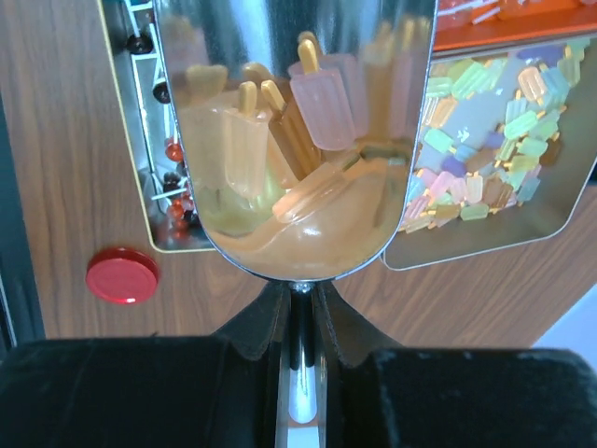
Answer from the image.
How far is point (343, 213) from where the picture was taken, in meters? 0.114 m.
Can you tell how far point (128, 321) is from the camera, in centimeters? 39.7 cm.
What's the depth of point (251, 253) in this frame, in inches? 4.6 in.
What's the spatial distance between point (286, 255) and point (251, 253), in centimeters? 1.1 cm.
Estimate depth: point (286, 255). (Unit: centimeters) 11.5 cm.
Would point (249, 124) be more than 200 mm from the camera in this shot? No.
